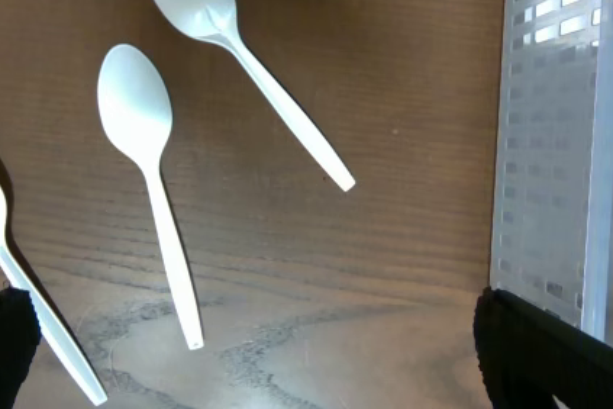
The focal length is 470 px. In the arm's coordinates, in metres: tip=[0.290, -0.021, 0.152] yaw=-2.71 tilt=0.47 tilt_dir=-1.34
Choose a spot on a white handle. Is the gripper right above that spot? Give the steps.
White handle: at (170, 244)
Where the gripper would land: (218, 211)
Error right in the image ≈ -0.026 m
Error up in the image ≈ -0.018 m
Image right, in the arm's axes = (cos(yaw), sin(yaw)) = (cos(-2.71), sin(-2.71)) = (-0.908, -0.418)
Image up, in the arm's axes = (-sin(yaw), cos(yaw)) = (0.418, -0.908)
Move = error right × image right + error up × image up = -0.026 × (-0.908, -0.418) + (-0.018) × (0.418, -0.908) = (0.016, 0.027) m
New position = tip + move = (0.290, -0.021) + (0.016, 0.027) = (0.306, 0.006) m
Distance to move = √(0.016² + 0.027²) = 0.031 m
Lined up (within 0.02 m)? 0.031 ≥ 0.02, so no
